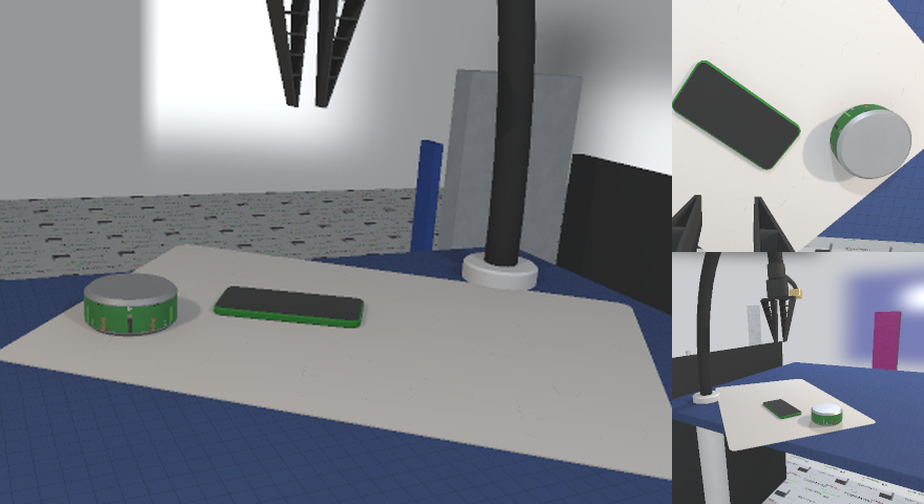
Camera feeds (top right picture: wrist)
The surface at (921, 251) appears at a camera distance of 1.667m.
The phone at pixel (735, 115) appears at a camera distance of 0.330m.
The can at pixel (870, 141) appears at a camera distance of 0.340m.
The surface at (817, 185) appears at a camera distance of 0.387m.
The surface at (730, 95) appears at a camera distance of 0.321m.
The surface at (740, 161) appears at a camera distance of 0.358m.
